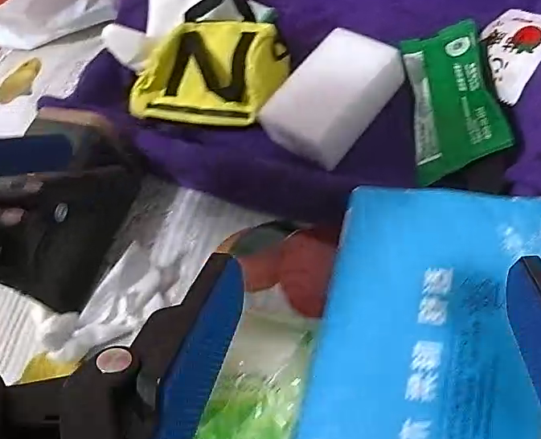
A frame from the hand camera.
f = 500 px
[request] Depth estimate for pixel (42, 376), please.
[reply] Approximately 11.3 in
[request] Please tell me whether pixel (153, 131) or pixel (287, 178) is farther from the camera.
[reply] Pixel (153, 131)
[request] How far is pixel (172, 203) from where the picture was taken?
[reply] Approximately 12.6 in
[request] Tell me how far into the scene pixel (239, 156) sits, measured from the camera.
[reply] Approximately 10.7 in
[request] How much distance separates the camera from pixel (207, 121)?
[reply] Approximately 12.5 in
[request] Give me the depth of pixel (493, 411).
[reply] Approximately 5.7 in
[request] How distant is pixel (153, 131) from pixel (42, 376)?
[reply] Approximately 6.9 in
